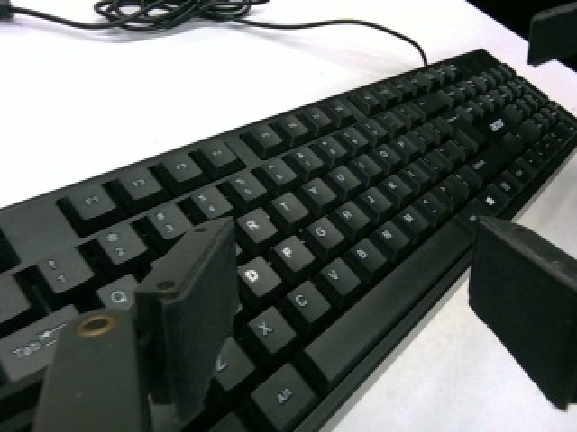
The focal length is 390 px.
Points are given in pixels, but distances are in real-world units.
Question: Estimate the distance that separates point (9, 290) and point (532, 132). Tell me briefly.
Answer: Looks like 33.0 centimeters.

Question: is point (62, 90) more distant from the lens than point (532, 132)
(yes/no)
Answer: No

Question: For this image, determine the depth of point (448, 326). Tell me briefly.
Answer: 18.2 centimeters, roughly.

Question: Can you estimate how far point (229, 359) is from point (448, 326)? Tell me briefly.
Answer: Approximately 10.9 centimeters.

